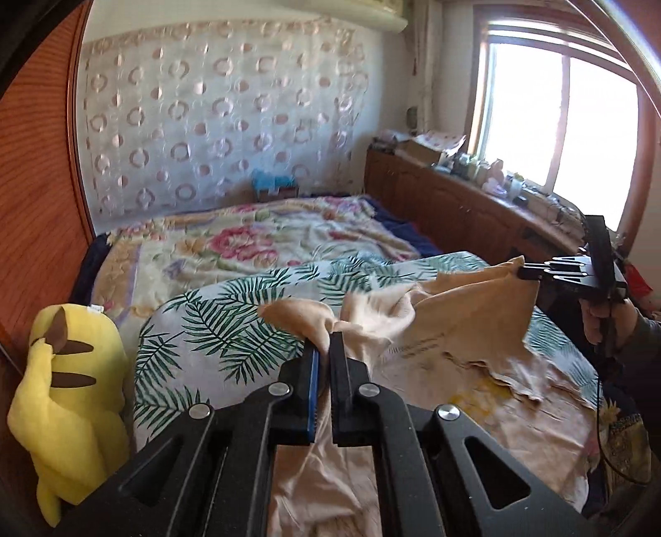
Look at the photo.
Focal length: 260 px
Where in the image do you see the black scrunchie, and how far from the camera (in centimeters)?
I can't spot any black scrunchie.
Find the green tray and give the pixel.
I can't tell, because I don't see any green tray.
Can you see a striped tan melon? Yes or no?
No
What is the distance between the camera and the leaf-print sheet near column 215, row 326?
31.1 cm.
